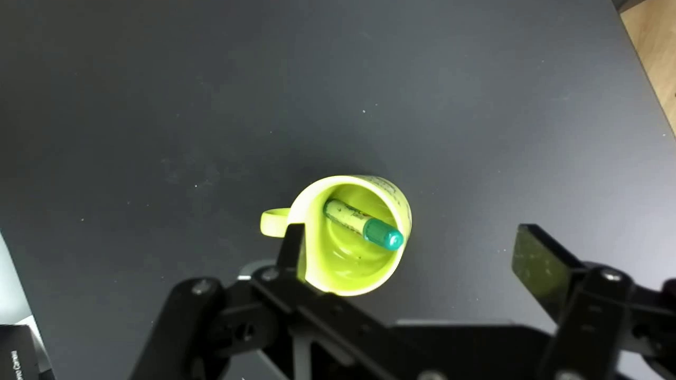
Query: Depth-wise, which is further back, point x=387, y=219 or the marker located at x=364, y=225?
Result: Point x=387, y=219
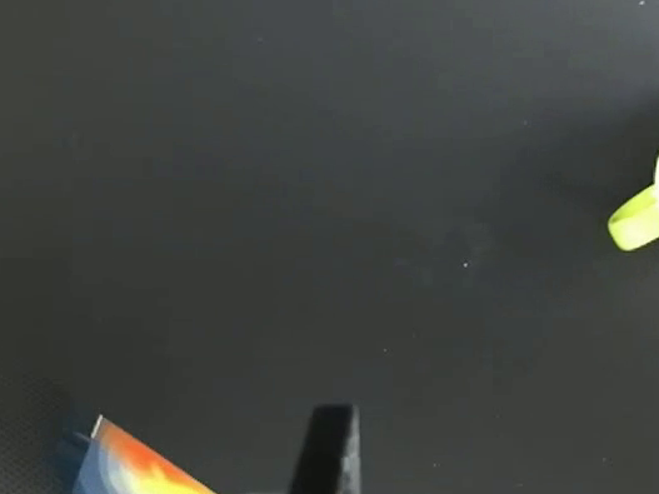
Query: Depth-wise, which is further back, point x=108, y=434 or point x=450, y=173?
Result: Point x=108, y=434
